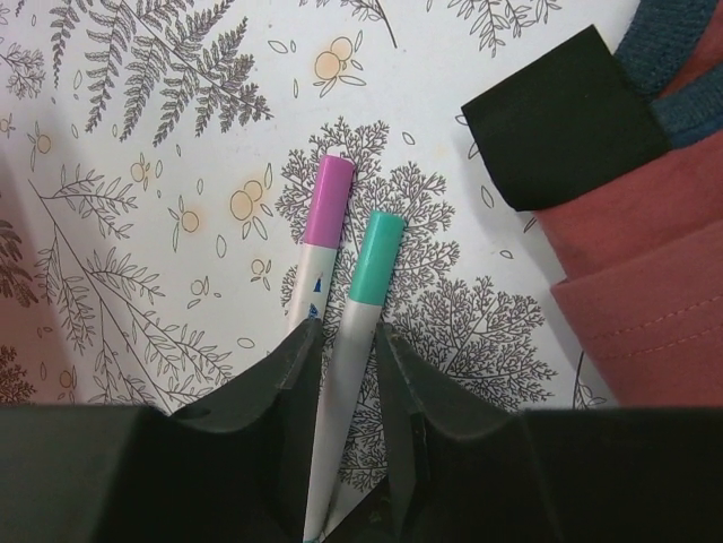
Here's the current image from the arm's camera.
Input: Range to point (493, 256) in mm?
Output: 142 millimetres
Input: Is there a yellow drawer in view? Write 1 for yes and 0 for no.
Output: 0
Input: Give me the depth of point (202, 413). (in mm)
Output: 71 millimetres
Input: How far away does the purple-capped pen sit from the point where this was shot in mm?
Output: 149 millimetres
